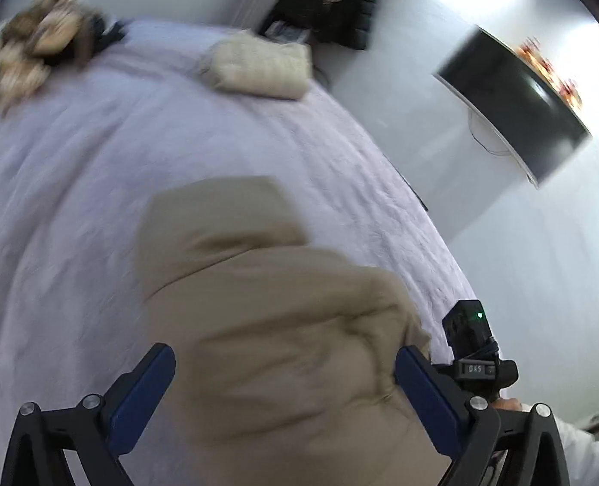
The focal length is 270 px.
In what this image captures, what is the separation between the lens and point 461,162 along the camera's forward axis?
1.107 metres

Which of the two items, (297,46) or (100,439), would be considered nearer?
(100,439)

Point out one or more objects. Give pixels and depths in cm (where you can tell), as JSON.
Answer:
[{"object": "cream quilted jacket", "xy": [260, 70], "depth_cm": 54.3}, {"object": "tan puffer jacket", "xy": [282, 341]}]

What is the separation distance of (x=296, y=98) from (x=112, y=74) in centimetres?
48.1

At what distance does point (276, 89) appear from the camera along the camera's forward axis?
610 millimetres

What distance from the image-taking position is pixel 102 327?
17.6cm

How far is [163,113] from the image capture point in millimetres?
383

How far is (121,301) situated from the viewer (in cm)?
19.5

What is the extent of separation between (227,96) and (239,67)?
3.40 inches

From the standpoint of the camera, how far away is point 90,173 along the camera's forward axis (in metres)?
0.254

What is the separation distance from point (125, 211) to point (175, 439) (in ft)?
0.800

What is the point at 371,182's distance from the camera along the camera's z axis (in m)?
0.545

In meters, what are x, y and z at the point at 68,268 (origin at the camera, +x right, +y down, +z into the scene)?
(-0.227, 0.019, 0.186)

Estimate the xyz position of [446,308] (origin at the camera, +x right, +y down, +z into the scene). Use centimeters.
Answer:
(27.9, 11.7, 43.1)

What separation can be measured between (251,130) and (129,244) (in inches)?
12.99

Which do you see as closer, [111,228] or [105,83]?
[111,228]

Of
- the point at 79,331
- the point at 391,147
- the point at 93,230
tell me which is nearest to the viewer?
the point at 79,331

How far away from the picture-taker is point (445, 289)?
46.2 cm
